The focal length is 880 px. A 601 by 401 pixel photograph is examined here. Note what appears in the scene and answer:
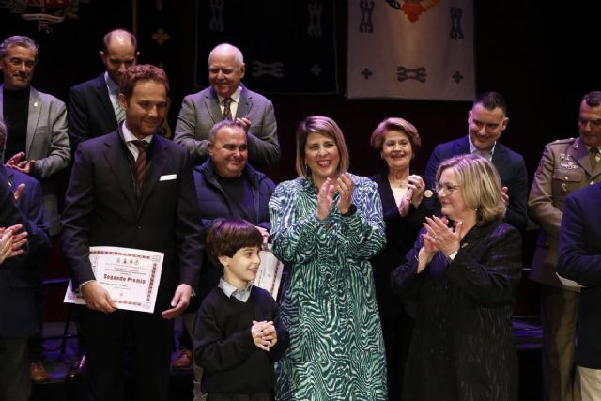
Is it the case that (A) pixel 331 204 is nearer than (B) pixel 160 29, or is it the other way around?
(A) pixel 331 204

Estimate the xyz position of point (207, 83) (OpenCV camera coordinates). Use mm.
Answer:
(-755, -948, 7078)

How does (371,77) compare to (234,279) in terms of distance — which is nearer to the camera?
(234,279)

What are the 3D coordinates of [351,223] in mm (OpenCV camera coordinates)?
(236, 108, 4035)

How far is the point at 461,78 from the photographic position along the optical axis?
775 cm

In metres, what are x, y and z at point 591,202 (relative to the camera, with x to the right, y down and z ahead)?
(1.37, 0.01, 4.12)

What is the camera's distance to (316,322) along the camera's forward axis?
405cm

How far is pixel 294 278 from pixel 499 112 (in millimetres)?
1846

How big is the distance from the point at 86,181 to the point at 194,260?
63 centimetres

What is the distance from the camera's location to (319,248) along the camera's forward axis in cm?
410

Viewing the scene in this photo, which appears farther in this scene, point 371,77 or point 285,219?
point 371,77

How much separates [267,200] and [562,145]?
2016 millimetres

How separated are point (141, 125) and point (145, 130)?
0.03 m

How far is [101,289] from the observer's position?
158 inches

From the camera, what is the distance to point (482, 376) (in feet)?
12.1

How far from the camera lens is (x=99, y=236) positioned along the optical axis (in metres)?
4.16

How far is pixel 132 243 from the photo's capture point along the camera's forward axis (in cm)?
415

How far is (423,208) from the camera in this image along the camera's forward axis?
15.5ft

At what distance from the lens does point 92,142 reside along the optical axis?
4195 millimetres

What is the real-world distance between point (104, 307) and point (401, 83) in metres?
4.30

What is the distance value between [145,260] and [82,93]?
1.51 meters
